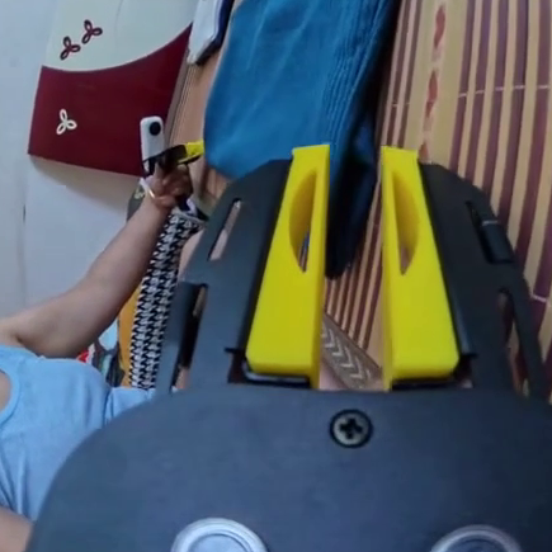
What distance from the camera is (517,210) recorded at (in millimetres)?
143

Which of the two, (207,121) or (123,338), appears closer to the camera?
(207,121)

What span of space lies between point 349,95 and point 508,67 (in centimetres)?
13.8

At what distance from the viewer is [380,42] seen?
0.229 metres

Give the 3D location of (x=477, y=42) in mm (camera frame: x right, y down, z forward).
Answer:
(116, -130, 151)

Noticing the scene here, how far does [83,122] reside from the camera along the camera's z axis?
5.228ft

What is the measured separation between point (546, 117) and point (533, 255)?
0.066m

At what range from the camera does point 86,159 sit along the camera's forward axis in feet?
5.463

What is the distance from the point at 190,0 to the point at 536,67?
6.290ft

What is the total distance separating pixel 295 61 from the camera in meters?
0.409

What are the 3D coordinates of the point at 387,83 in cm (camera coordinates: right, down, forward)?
(8.9, -15.3, 24.8)

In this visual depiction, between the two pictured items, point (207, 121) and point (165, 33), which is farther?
point (165, 33)

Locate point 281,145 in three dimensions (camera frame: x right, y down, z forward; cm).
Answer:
(0.3, -15.6, 41.4)

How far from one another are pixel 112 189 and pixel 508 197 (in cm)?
194.3

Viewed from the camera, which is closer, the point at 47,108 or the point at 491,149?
the point at 491,149

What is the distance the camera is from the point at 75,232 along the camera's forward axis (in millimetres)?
1835

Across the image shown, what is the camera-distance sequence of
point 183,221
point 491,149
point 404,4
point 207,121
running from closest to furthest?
point 491,149, point 404,4, point 207,121, point 183,221

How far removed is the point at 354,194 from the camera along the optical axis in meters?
0.284

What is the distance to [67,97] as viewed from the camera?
60.43 inches

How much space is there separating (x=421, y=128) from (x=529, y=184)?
3.86 inches

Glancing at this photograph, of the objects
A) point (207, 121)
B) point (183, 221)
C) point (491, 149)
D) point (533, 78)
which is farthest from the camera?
point (183, 221)

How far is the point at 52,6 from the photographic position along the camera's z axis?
1.360 m

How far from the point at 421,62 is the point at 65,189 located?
6.524ft
